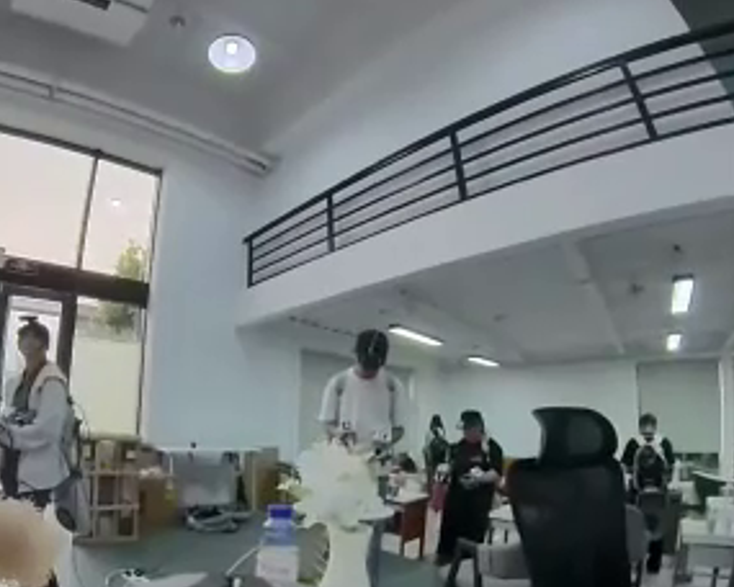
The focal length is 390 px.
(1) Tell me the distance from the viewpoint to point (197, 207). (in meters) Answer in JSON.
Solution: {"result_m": 4.86}
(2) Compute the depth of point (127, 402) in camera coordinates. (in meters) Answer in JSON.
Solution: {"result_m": 3.73}
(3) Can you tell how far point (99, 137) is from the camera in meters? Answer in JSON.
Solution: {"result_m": 4.10}
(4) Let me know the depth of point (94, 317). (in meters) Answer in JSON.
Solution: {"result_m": 3.70}
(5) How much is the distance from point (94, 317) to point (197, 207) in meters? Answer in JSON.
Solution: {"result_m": 2.02}
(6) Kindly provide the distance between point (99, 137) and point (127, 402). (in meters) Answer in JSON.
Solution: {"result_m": 3.41}
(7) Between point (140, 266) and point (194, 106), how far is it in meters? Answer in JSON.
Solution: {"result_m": 2.29}
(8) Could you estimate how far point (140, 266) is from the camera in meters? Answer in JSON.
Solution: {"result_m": 4.29}
